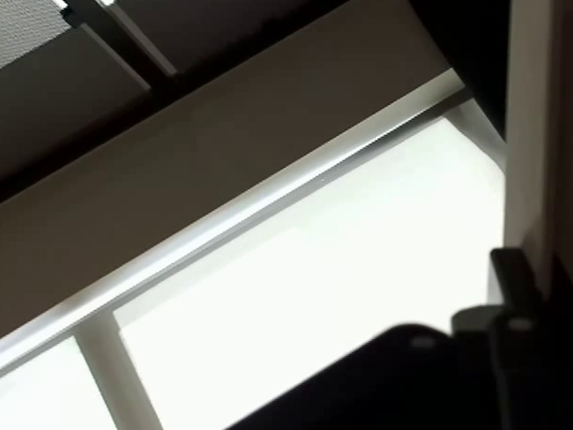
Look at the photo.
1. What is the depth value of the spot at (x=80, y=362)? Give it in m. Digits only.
1.41
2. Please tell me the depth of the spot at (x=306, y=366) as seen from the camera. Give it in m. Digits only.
1.31
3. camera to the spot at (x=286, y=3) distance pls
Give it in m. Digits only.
1.40
